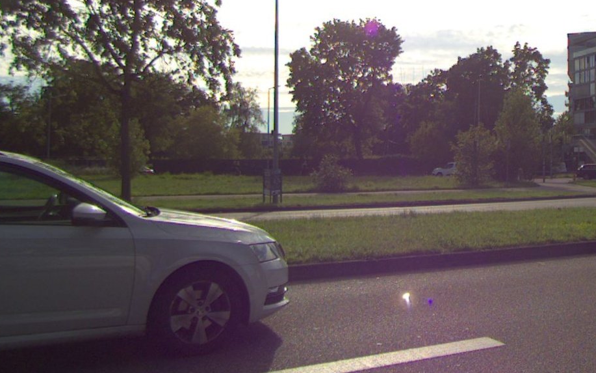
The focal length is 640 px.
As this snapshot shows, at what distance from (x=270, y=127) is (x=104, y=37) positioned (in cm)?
632

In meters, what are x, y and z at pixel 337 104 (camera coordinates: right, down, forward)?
(4.95, -9.58, 77.96)

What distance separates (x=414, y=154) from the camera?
74.4 metres

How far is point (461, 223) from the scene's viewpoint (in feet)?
33.5

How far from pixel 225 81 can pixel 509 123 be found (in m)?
24.5

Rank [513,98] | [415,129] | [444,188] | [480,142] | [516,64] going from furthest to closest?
[415,129] → [516,64] → [513,98] → [480,142] → [444,188]

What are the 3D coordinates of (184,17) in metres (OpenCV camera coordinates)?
(-3.73, -5.44, 22.03)

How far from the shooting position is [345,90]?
78.7m

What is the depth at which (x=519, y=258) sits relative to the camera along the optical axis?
841 cm

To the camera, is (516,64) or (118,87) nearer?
(118,87)

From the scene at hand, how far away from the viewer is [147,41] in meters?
22.4

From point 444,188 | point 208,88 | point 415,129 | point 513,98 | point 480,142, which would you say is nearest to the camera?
point 208,88

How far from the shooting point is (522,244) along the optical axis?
28.9 feet

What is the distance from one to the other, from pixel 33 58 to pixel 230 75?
6120 mm

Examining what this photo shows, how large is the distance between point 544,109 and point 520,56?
678 cm

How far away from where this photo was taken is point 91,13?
2202 centimetres

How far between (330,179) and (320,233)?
22465 mm

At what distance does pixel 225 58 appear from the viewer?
23.3 meters

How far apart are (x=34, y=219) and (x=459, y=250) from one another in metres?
5.63

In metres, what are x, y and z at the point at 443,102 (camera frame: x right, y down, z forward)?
(17.74, -9.80, 76.08)

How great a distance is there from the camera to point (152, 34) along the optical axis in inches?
858

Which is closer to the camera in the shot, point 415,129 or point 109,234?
point 109,234

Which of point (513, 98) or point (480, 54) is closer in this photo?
point (513, 98)
